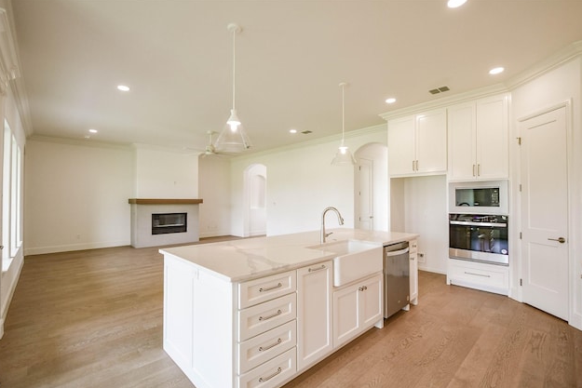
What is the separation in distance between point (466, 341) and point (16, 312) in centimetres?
480

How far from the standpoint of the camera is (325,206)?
247 inches

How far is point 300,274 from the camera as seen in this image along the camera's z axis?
1.92 meters

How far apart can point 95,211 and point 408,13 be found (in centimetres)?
791

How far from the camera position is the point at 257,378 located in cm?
169

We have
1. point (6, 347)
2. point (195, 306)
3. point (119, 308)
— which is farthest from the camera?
point (119, 308)

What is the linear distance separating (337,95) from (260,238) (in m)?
2.27

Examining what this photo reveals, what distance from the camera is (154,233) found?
747 cm

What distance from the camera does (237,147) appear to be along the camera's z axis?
245 cm

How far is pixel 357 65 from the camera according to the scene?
117 inches

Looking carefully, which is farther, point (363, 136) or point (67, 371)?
point (363, 136)

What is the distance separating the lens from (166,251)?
2.25 m

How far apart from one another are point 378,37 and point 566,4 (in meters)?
1.36

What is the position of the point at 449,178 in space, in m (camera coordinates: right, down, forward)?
(2.32, -0.23, 4.00)

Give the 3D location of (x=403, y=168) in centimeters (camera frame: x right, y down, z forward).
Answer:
(186, -41, 450)

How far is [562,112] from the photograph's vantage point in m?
2.85

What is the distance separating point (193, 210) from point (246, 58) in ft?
20.1

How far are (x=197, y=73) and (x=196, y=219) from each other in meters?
5.67

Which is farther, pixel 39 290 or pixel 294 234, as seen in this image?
pixel 39 290

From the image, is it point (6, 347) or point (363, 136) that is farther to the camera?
point (363, 136)

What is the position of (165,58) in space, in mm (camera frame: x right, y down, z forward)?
(-1291, -1396, 2824)

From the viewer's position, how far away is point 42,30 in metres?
2.33

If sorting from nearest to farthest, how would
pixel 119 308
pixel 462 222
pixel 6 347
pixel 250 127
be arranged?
pixel 6 347
pixel 119 308
pixel 462 222
pixel 250 127
